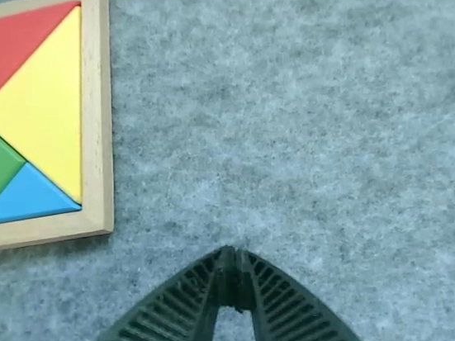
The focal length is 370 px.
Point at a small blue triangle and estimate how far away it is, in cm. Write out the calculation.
Location: (30, 196)
Endpoints: (25, 164), (33, 217)
Apparent span = sqrt((33 - 25)^2 + (217 - 164)^2) = 54 px
Actual span: about 2.3 cm
Depth = focal length * actual span / apparent span = 370 * 2.3 / 54 = 15.8 cm
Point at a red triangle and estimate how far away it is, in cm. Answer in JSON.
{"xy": [14, 37], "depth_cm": 17.3}
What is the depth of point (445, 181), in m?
0.141
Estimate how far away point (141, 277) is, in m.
0.148
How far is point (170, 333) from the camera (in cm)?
8.9
